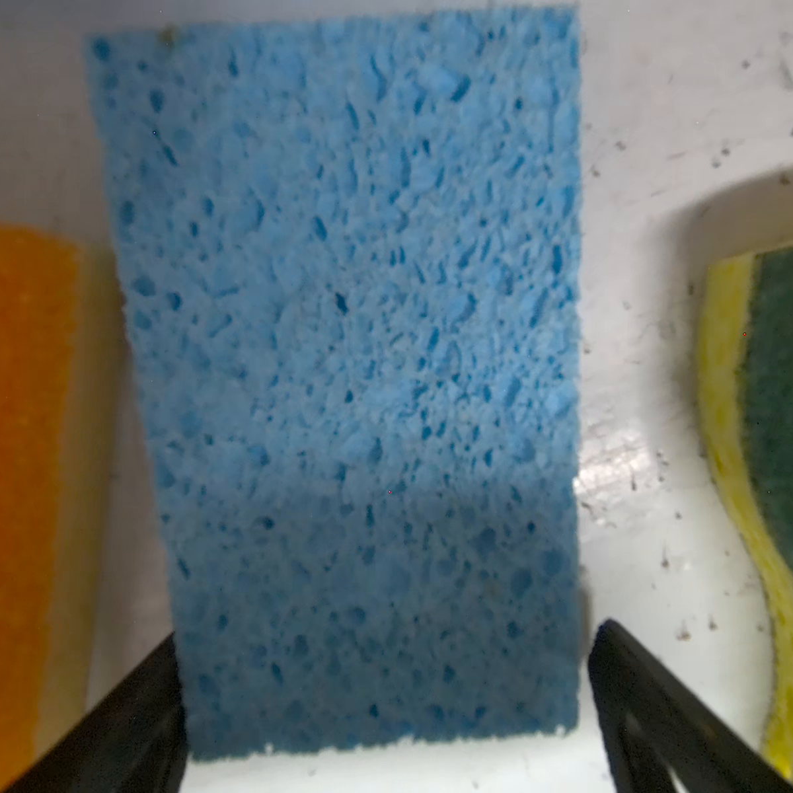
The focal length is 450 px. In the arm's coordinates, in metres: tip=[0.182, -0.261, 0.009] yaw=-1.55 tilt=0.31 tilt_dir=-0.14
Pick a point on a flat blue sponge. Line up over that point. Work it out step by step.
Flat blue sponge: pixel (346, 344)
Where the gripper would land: (390, 644)
Gap right in the image ≈ -0.008 m
Gap up in the image ≈ 0.059 m
Image right, in the arm's axes = (cos(yaw), sin(yaw)) = (cos(-1.55), sin(-1.55)) = (0.021, -1.000)
Image up, in the arm's axes = (-sin(yaw), cos(yaw)) = (1.000, 0.021)
Move = gap right × image right + gap up × image up = -0.008 × (0.021, -1.000) + 0.059 × (1.000, 0.021) = (0.059, 0.009) m
Target = tip + move = (0.182, -0.261) + (0.059, 0.009) = (0.241, -0.252) m
Distance to move = √(0.059² + 0.009²) = 0.060 m
Lined up before moving (within 0.02 m)? 0.060 ≥ 0.02, so no
